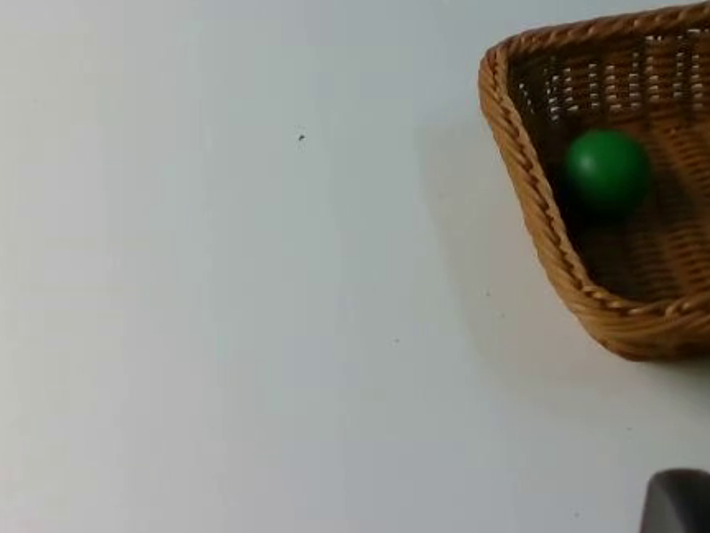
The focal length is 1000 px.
**Question:** please estimate depth for the basket located at (513, 147)
Not visible? Then just say "None".
**Answer:** 47.5cm

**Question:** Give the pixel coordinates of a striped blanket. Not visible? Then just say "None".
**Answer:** None

**Question:** Not the pixel distance, the real one: how far is the surface at (612, 336) from the surface at (709, 347)?
**Answer:** 6.5cm

**Question:** Give a pixel on the ball, and its distance along the optical axis in centimeters. Not visible? Then just say "None".
**Answer:** (607, 175), 49.0cm

